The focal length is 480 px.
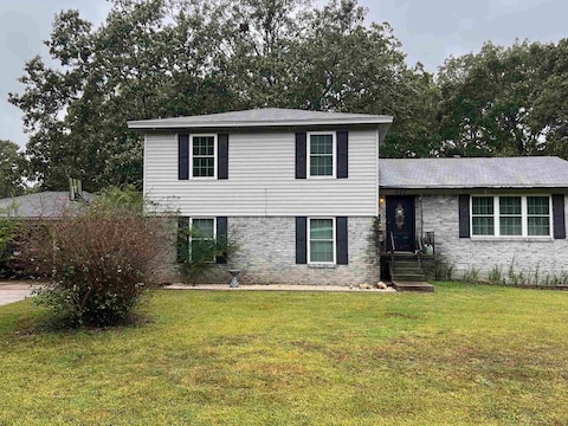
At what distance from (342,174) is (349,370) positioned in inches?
363

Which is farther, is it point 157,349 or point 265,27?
point 265,27

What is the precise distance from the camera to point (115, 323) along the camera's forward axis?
784 cm

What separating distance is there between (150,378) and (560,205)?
13.6 metres

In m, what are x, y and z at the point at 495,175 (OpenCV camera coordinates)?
(6.61, -1.18, 15.36)

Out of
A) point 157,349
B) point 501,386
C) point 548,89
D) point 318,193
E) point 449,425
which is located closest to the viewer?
point 449,425

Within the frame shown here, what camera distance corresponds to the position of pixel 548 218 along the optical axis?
1460 centimetres

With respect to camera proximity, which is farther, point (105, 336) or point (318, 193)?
point (318, 193)

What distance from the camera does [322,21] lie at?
25.6m

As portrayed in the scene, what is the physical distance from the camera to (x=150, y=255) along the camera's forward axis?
7887 millimetres

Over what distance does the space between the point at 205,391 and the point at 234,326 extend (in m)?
3.24

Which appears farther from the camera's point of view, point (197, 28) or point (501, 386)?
point (197, 28)

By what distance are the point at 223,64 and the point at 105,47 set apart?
5966mm

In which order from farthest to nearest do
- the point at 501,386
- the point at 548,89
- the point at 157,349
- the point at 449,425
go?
the point at 548,89 → the point at 157,349 → the point at 501,386 → the point at 449,425

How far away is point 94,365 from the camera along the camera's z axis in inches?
220

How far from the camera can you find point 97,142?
2301 centimetres

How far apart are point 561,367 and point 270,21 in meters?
24.7

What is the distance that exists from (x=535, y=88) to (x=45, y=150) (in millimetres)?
25701

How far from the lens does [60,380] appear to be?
5006 millimetres

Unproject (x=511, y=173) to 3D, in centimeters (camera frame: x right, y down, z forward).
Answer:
(720, -126, 1552)

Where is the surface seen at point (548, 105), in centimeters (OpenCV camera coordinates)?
(1292, -525, 2398)

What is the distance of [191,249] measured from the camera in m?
14.1

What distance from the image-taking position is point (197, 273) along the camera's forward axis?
14.3 metres
